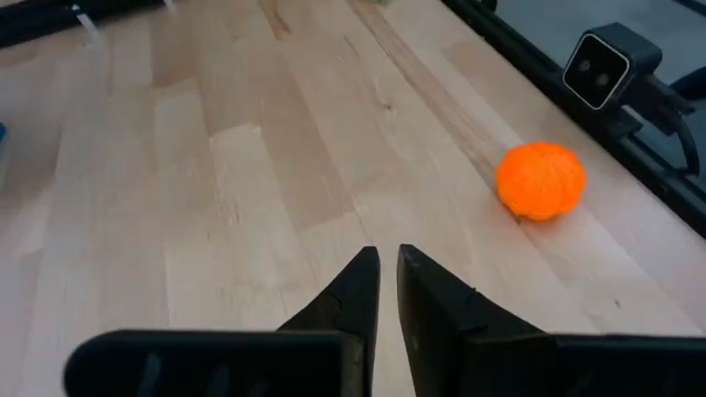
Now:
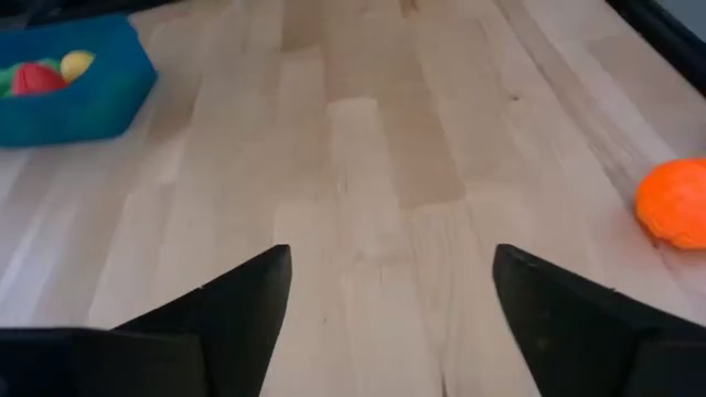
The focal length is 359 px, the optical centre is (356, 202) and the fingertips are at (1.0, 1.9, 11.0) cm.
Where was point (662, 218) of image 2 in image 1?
[517, 198]
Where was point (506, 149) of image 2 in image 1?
[386, 156]
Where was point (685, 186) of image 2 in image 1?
[528, 168]
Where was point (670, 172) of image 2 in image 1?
[516, 157]
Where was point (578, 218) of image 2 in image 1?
[454, 209]
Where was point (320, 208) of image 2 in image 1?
[212, 247]
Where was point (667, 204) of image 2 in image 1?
[518, 185]
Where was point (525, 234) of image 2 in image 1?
[412, 231]
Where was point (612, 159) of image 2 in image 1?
[475, 150]
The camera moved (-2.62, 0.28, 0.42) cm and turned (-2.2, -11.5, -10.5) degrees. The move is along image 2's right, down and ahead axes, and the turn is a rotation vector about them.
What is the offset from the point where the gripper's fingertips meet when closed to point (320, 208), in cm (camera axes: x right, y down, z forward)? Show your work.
Match in image 1: (212, 247)
Lens distortion: small
Without the rotation = (212, 247) rotated by (2.2, 11.5, 10.5) degrees = (286, 212)
Shift in x = 286 − 320 = -34 px
Pixels from centre = 286 − 356 = -70 px
Depth = (focal length × move right − pixels from centre × move ahead) / shift = (359 × (-2.62) − (-70) × 0.42) / (-34) = (-940.58 − (-29.4)) / (-34) = -911.18 / (-34) = 26.8 cm
Right of the camera = (x − centre x) × depth / focal length = (320 − 356) × 26.8 / 359 = -2.7 cm
Down from the camera = (y − centre y) × depth / focal length = (208 − 202) × 26.8 / 359 = 0.4 cm
From the fingertips = (right, down, depth) − fingertips = (-2.7, 0.4, 26.8) − (1.0, 1.9, 11.0) = (-3.7, -1.5, 15.8) cm
Between the fingers? no
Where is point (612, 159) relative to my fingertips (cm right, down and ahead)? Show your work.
Match in image 1: (475, 150)
Lens distortion: small, but the point shifts too little to triangulate reliably
Depth ≈ 24.4 cm
Right of the camera ≈ 17.7 cm
Down from the camera ≈ -3.0 cm
From the fingertips = (right, down, depth) − fingertips = (17.7, -3.0, 24.4) − (1.0, 1.9, 11.0) = (16.7, -4.9, 13.4) cm
Between the fingers? no
